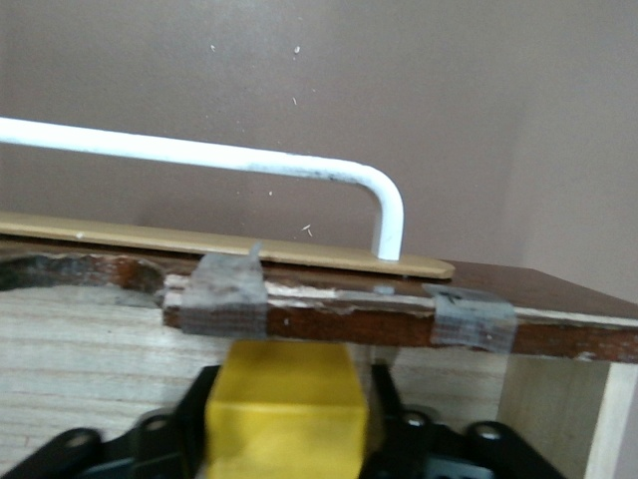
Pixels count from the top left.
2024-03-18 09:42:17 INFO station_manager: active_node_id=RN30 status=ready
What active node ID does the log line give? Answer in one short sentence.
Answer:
The active node ID is RN30.
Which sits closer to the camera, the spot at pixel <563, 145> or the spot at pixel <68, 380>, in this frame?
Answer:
The spot at pixel <68, 380>.
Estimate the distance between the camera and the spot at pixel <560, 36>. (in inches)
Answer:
Around 10.5 in.
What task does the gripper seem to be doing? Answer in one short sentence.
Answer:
It seems to be holding or moving a block near a piece of wooden furniture.
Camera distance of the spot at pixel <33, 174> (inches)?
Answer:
Around 10.2 in.
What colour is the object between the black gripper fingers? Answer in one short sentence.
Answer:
The object between the gripper fingers is yellow.
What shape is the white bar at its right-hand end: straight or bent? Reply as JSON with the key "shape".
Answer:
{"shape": "bent"}
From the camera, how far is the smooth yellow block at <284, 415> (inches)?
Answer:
Around 4.6 in.
